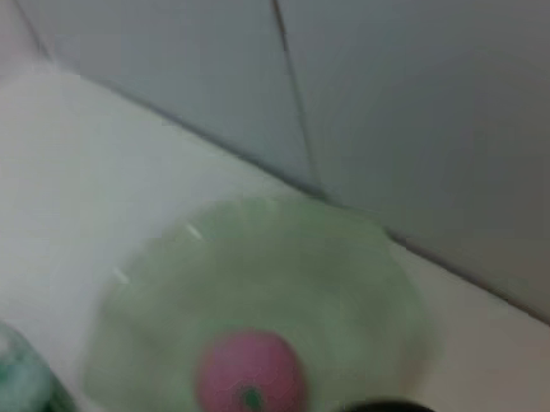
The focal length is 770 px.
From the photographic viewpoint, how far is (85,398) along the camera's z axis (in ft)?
1.76

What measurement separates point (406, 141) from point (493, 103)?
8.5cm

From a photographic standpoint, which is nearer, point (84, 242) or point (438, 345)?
point (438, 345)

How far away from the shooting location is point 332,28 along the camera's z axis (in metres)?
0.47

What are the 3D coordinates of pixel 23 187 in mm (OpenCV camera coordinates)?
(-235, -17, 716)

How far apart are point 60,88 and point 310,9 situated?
42.9 cm

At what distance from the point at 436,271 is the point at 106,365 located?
9.43 inches

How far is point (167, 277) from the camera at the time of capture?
1.792 ft

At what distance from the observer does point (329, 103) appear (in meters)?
0.53

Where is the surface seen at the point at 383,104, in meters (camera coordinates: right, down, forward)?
(0.068, -0.063, 0.484)

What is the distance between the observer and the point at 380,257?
506mm

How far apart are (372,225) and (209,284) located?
12.7 centimetres

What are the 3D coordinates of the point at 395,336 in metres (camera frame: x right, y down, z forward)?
(0.076, 0.082, 0.488)

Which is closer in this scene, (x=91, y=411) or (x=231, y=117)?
(x=91, y=411)

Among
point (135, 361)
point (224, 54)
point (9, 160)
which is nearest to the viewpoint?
point (135, 361)

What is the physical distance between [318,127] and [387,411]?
239mm

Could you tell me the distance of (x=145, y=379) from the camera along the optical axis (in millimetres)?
506

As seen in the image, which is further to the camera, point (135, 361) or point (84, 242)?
point (84, 242)

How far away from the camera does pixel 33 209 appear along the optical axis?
69.1 centimetres

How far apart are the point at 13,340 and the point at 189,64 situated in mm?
293

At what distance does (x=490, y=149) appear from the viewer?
44.3 cm

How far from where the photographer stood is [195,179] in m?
0.68

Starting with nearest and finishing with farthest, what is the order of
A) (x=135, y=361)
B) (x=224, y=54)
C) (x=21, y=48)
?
1. (x=135, y=361)
2. (x=224, y=54)
3. (x=21, y=48)
